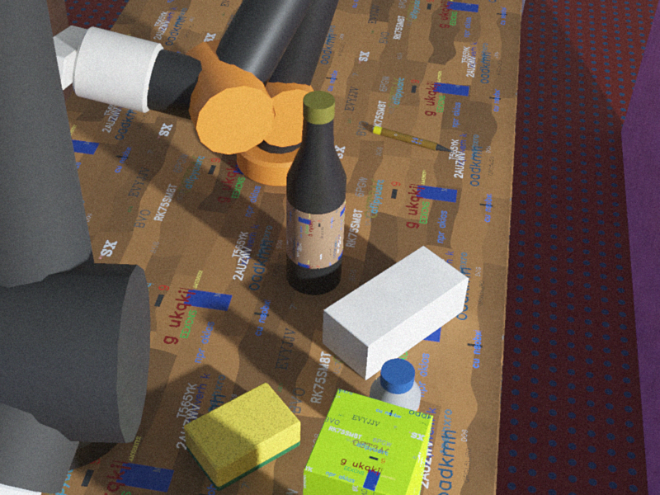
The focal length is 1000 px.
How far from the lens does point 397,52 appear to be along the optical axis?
4.660 ft

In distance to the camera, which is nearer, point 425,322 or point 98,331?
point 98,331

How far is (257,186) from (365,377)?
0.32 metres

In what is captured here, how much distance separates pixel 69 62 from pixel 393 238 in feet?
1.34

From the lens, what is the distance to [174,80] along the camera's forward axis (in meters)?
0.96

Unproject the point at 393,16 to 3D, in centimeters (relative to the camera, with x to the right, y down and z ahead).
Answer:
(9.5, -34.3, 149.1)

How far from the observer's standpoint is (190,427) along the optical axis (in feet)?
2.94

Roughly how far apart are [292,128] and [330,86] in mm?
224

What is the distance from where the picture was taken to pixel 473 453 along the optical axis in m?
0.93

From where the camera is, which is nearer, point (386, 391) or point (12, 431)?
point (12, 431)

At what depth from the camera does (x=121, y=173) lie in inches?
47.47

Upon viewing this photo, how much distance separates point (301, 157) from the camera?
0.97 meters

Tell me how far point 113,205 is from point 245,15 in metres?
0.31

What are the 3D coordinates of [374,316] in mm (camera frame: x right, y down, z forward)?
(43, 67, 981)

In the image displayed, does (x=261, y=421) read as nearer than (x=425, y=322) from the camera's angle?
Yes

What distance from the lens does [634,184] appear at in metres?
2.27

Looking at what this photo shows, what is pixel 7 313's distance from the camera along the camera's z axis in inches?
20.50
